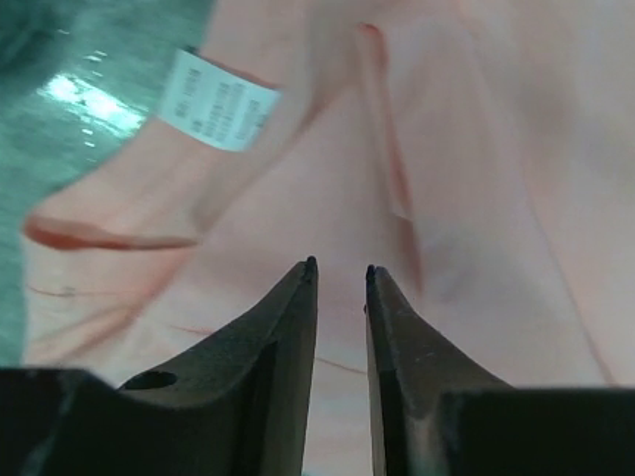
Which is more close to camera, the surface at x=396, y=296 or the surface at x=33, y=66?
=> surface at x=396, y=296
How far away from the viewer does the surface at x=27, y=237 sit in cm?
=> 20.4
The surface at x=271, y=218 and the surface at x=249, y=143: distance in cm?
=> 3.0
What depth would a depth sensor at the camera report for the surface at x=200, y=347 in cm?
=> 9.3
